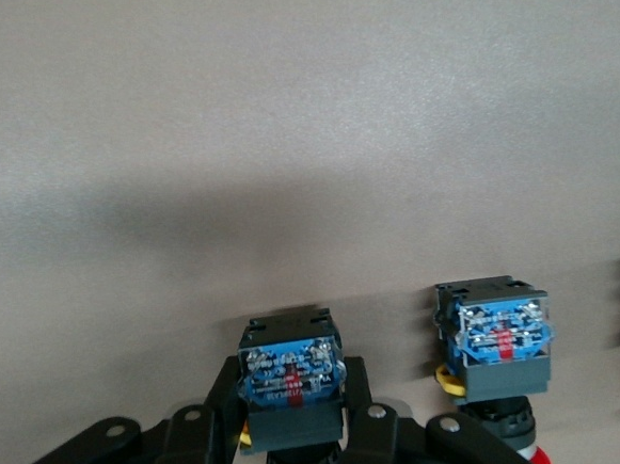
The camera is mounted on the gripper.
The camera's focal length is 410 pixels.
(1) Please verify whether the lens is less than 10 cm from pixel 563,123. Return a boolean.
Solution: false
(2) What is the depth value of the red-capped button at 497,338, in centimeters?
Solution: approximately 15 cm
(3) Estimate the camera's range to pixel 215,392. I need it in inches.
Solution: approximately 5 in
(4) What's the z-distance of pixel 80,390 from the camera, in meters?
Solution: approximately 0.18 m
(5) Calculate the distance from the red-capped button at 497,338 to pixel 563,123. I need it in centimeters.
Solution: approximately 9 cm
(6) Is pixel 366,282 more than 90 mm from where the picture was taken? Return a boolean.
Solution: true
